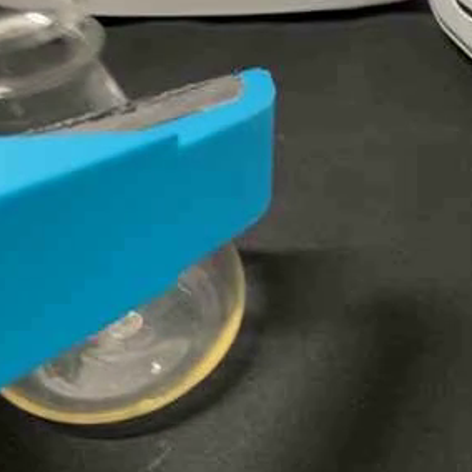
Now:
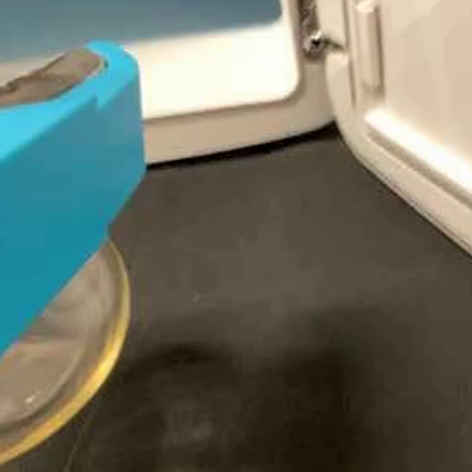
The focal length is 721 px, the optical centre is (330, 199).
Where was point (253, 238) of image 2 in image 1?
[337, 89]
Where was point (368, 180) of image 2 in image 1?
[449, 50]
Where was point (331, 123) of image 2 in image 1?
out of view
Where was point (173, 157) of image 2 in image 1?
[266, 11]
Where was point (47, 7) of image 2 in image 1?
out of view
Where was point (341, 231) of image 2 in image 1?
[420, 92]
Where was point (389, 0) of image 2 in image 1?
out of view
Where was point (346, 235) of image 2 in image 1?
[424, 95]
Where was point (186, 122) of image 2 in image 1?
out of view
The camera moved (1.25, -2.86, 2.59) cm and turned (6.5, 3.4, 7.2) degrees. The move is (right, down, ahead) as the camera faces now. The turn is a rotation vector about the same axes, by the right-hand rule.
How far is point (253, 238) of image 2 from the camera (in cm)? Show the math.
Same point in image 1: (337, 89)
Lens distortion: small
Corrected for the turn = (337, 89) rotated by (-6.5, -3.4, -7.2) degrees = (286, 174)
Shift in y = 174 - 238 = -64 px
Pixels from centre = 174 - 199 = -25 px
Depth = (focal length * move down - pixels from centre * move ahead) / shift = (721 * (-2.86) - (-25) * 2.59) / (-64) = (-2062.06 - (-64.75)) / (-64) = -1997.31 / (-64) = 31.2 cm
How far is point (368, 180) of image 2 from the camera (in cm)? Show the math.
Same point in image 1: (449, 50)
Lens distortion: small
Corrected for the turn = (449, 50) rotated by (-6.5, -3.4, -7.2) degrees = (390, 124)
Shift in y = 124 - 180 = -56 px
Pixels from centre = 124 - 199 = -75 px
Depth = (focal length * move down - pixels from centre * move ahead) / shift = (721 * (-2.86) - (-75) * 2.59) / (-56) = (-2062.06 - (-194.25)) / (-56) = -1867.81 / (-56) = 33.4 cm
